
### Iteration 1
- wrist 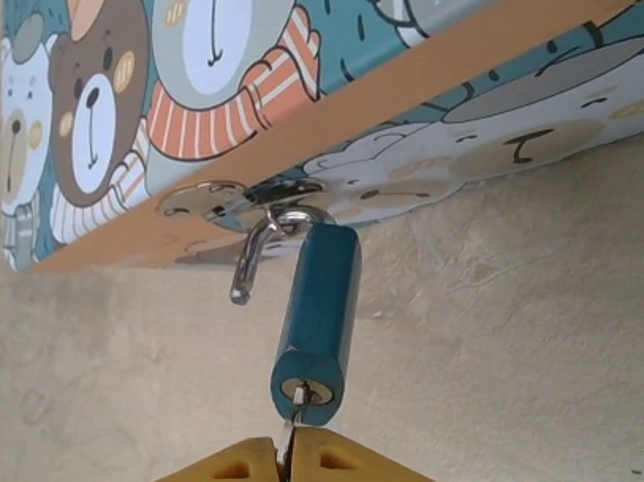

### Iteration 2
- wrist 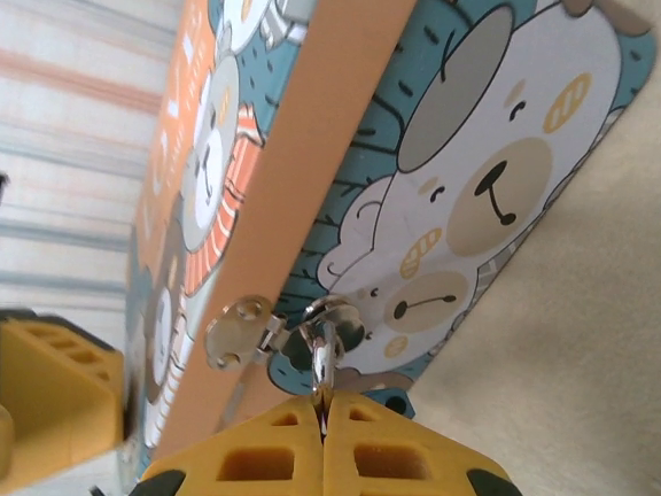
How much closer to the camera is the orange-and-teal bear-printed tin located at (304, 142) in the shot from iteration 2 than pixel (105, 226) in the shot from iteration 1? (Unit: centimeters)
5.5 centimetres.
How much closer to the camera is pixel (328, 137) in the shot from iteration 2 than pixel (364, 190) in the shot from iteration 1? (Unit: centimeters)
5.7 centimetres.
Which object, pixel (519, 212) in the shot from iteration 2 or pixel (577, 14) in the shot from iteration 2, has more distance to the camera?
Pixel (519, 212) in the shot from iteration 2.
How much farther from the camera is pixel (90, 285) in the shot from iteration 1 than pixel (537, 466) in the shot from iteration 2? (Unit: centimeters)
19.9 centimetres.
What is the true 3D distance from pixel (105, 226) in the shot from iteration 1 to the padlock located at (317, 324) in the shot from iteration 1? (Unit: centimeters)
5.9 centimetres.
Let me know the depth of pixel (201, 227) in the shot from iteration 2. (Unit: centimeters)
9.5 centimetres.
